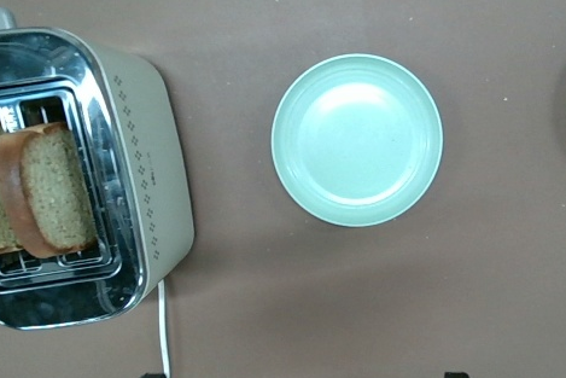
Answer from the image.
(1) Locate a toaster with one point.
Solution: column 146, row 170
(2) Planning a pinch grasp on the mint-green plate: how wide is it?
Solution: 19.9 centimeters
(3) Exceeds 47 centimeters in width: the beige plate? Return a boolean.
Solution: The camera can't see the beige plate from here.
